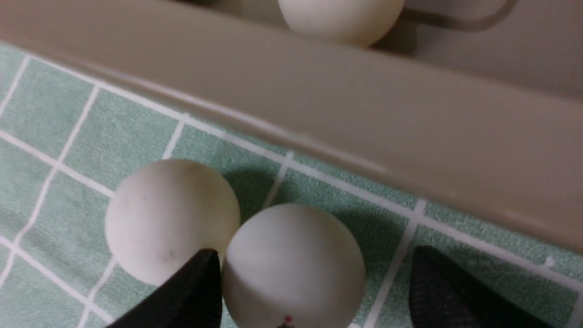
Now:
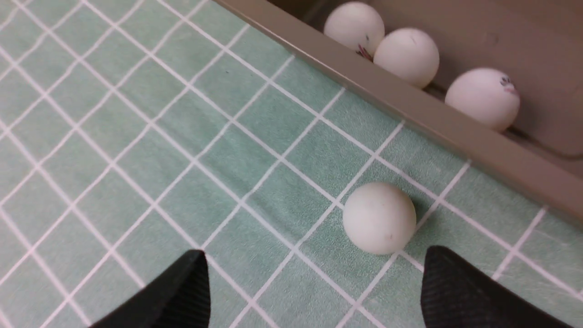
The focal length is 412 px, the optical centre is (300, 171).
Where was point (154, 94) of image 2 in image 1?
out of view
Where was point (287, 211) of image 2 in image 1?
[74, 244]
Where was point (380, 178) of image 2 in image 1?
[196, 153]
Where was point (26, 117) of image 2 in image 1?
out of view
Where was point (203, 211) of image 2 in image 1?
out of view
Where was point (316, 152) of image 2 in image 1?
[103, 140]
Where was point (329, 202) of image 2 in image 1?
hidden
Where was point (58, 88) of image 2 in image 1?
out of view
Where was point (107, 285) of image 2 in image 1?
out of view
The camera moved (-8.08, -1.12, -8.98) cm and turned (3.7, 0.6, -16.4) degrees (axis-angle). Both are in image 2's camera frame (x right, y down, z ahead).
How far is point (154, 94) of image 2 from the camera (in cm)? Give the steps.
Match in image 1: out of view, so can't triangulate
Depth ~ 28.8 cm
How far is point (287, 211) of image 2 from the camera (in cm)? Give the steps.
Match in image 1: (74, 244)
Lens distortion: small
Corrected for the turn = (74, 244) rotated by (-3.7, -0.6, 16.4) degrees = (51, 203)
Parallax in x = 51 - 287 = -236 px
Pixels from centre = 51 - 300 = -249 px
Depth = (focal length * move right - pixels from centre * move ahead) / parallax = (412 * (-8.08) - (-249) * (-8.98)) / (-236) = (-3328.96 - 2236.02) / (-236) = -5564.98 / (-236) = 23.6 cm
